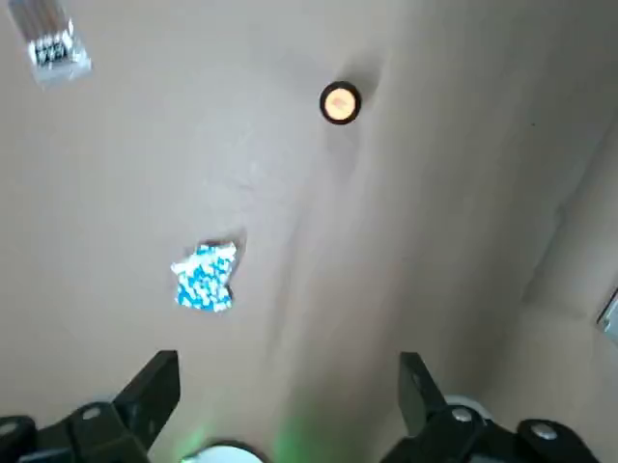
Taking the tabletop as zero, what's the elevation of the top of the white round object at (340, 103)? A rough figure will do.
It reaches 94 millimeters.

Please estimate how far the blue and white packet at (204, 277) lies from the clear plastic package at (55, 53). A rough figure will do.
Approximately 339 millimeters.

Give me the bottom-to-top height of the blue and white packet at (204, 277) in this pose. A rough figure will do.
Its top is 19 millimeters up.

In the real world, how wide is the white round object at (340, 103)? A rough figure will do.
Looks like 30 millimeters.

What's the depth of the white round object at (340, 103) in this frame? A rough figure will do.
The white round object at (340, 103) sits about 370 millimeters away.

